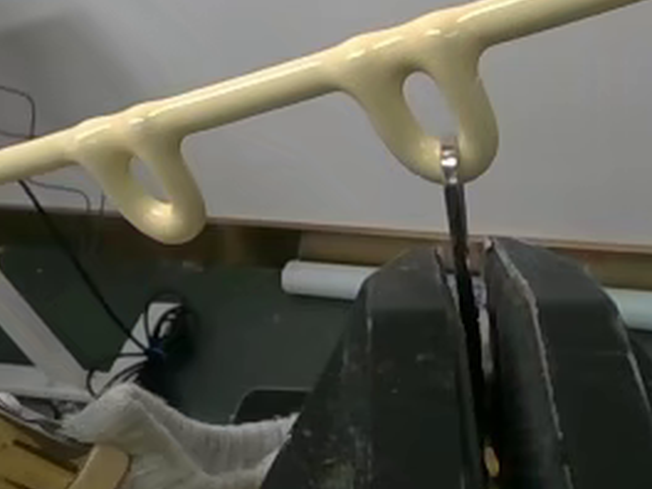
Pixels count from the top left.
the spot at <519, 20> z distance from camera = 10.1 centimetres.
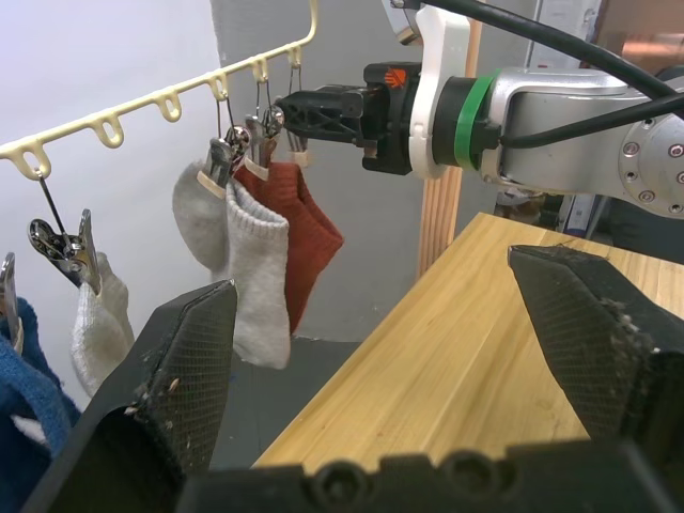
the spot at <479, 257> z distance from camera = 51.5 centimetres.
